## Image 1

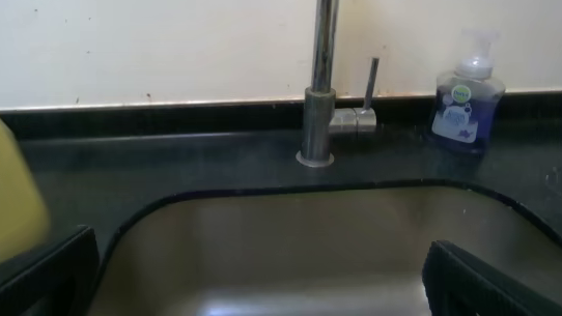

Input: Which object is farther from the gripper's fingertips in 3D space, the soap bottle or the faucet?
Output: The soap bottle
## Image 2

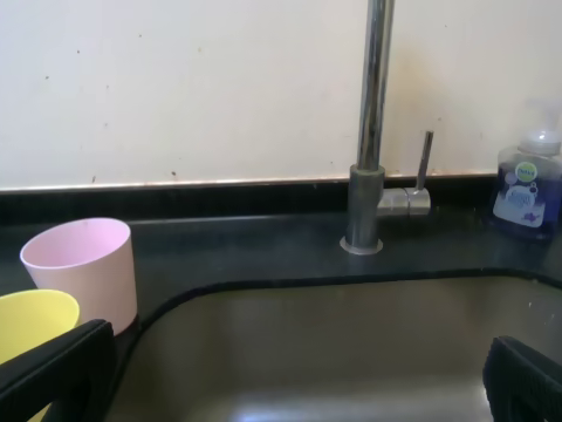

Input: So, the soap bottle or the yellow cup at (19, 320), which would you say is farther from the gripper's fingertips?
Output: The soap bottle
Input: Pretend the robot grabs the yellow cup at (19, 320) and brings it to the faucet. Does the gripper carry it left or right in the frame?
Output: Right
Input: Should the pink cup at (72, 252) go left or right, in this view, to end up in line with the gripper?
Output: Right
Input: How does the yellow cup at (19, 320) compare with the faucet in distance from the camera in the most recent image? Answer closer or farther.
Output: Closer
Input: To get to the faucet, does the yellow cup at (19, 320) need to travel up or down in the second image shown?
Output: Up
